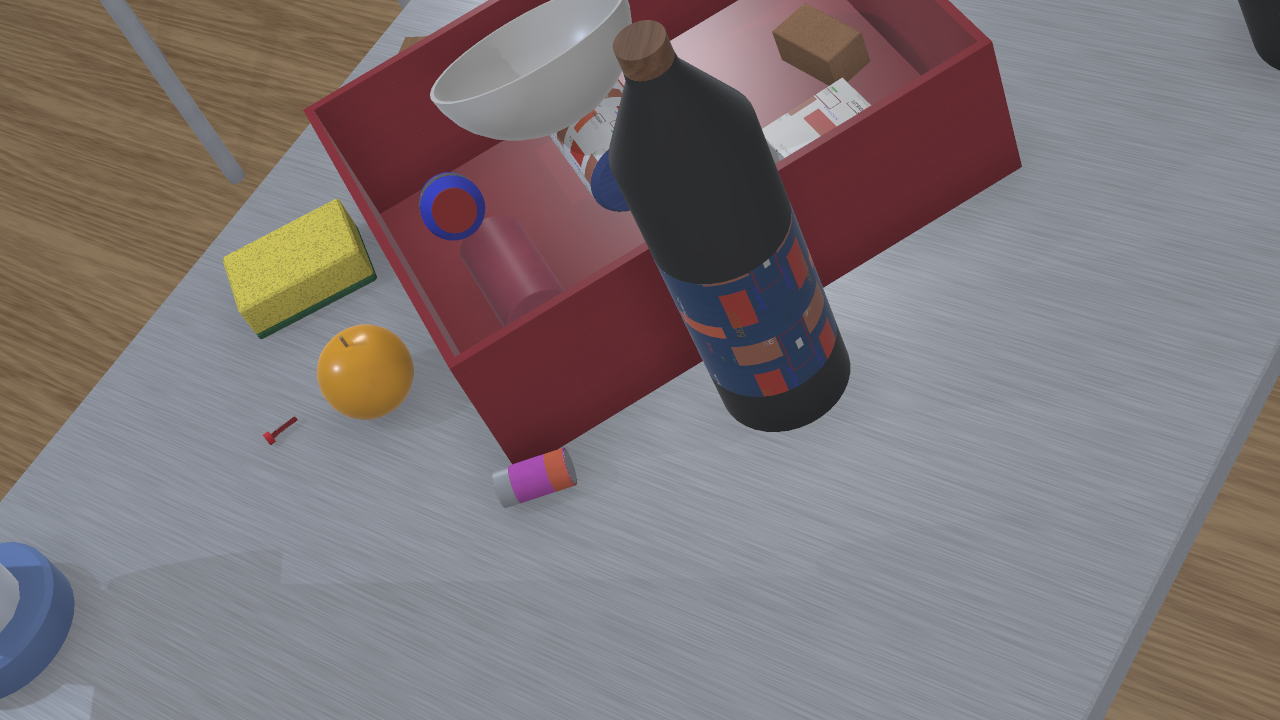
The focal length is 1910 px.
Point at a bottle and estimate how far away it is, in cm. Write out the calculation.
Pixel: (724, 236)
Opposite edges: (653, 256), (785, 192)
Apparent size = sqrt((785 - 653)**2 + (256 - 192)**2) = 147 px
Physical size ~ 8.5 cm
Distance from the camera = focal length * physical size / apparent size = 1910 * 8.5 / 147 = 110.4 cm
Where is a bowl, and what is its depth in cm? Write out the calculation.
Pixel: (543, 88)
Opposite edges: (458, 124), (630, 17)
Apparent size = sqrt((630 - 458)**2 + (124 - 17)**2) = 203 px
Physical size ~ 13.8 cm
Distance from the camera = focal length * physical size / apparent size = 1910 * 13.8 / 203 = 129.8 cm
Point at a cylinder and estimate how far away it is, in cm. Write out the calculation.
Pixel: (508, 268)
Opposite edges: (477, 283), (535, 247)
Apparent size = sqrt((535 - 477)**2 + (283 - 247)**2) = 68 px
Physical size ~ 4.7 cm
Distance from the camera = focal length * physical size / apparent size = 1910 * 4.7 / 68 = 132.0 cm
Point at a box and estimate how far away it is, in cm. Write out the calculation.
Pixel: (821, 45)
Opposite edges: (781, 23), (861, 68)
Apparent size = sqrt((861 - 781)**2 + (68 - 23)**2) = 92 px
Physical size ~ 6.9 cm
Distance from the camera = focal length * physical size / apparent size = 1910 * 6.9 / 92 = 143.2 cm
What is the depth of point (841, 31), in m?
1.382
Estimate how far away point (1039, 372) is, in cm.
119.3
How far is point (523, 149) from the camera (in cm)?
146.0
